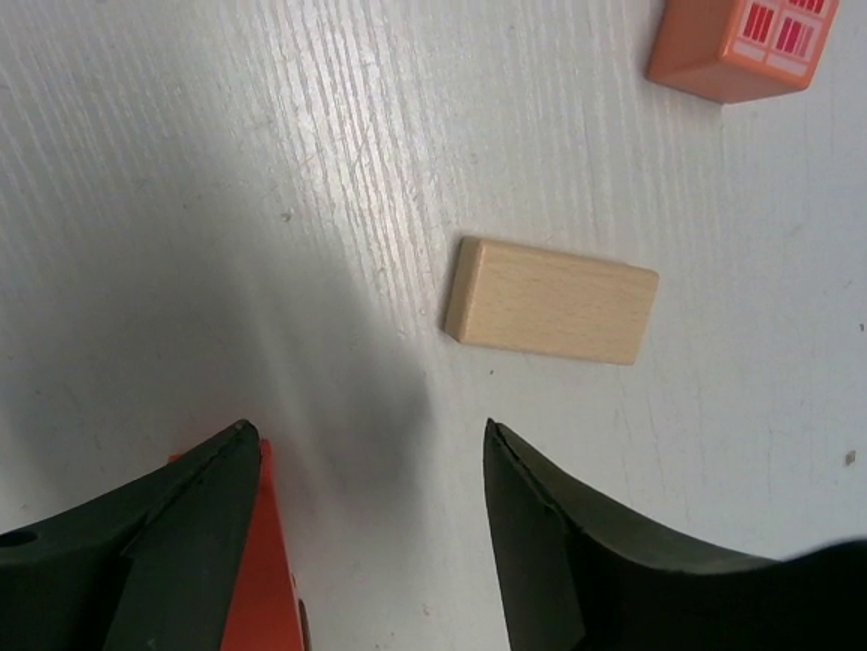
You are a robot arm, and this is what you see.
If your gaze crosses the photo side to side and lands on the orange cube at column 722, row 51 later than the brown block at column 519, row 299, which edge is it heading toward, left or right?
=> right
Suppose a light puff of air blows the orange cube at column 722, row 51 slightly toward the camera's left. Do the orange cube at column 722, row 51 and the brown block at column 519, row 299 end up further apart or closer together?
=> closer together
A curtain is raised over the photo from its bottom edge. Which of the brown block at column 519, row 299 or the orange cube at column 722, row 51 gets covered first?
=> the brown block
